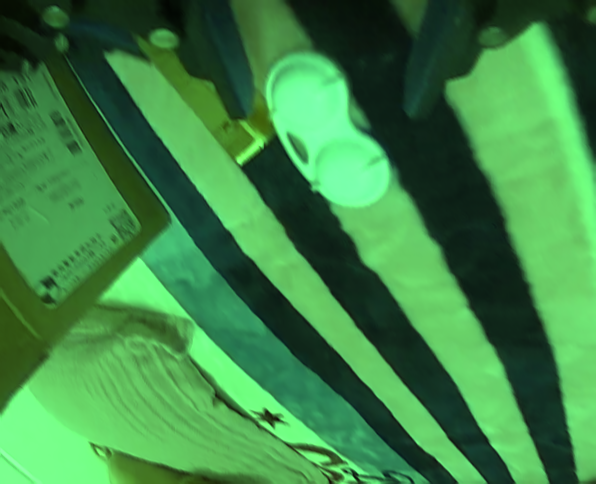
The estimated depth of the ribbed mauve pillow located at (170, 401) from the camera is 30.4 cm.
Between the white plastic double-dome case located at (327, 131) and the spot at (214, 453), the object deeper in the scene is the spot at (214, 453).
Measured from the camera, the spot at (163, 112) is 16.9 cm away.
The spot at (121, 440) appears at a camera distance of 33.7 cm.
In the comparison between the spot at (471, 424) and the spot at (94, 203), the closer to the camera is the spot at (94, 203).
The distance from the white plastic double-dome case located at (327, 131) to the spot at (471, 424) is 23.4 cm.
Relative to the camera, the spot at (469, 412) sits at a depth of 22.7 cm.
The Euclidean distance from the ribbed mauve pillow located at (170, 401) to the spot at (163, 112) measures 24.8 cm.
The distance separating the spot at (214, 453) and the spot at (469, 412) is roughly 25.3 cm.
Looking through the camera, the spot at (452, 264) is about 15.6 cm away.
